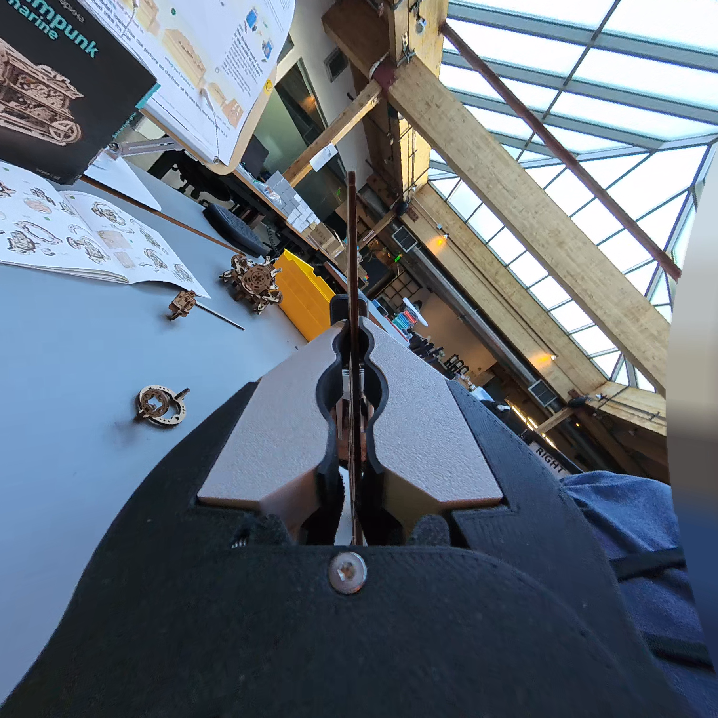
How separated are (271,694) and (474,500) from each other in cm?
4.4

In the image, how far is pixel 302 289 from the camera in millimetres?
741

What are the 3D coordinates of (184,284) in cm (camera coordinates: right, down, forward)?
(-24.1, -10.5, 43.4)

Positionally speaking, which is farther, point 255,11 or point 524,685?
point 255,11

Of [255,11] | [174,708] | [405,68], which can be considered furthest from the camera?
[405,68]

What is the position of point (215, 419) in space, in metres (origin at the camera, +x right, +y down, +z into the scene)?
(-0.038, 0.015, 0.084)

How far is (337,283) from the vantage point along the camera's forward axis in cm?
201.5

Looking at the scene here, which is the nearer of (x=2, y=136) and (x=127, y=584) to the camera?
(x=127, y=584)

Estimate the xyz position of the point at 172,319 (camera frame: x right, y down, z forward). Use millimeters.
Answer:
(-218, -47, 367)

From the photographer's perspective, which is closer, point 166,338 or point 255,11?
point 166,338

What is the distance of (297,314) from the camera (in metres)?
0.754

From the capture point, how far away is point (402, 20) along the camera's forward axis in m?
3.680

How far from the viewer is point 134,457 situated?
0.224m

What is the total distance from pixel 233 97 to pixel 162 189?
10.31 inches

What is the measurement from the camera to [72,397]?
0.217m

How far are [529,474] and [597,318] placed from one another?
17.011 ft

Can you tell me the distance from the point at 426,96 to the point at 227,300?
5254 millimetres

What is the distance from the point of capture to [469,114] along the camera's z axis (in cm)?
420.5

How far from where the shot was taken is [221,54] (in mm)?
461

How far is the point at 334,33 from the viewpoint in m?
4.349

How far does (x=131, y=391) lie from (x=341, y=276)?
2.057 metres

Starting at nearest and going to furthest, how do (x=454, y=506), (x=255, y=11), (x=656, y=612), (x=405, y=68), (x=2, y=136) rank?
(x=454, y=506) < (x=656, y=612) < (x=2, y=136) < (x=255, y=11) < (x=405, y=68)

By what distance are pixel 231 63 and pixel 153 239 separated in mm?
305
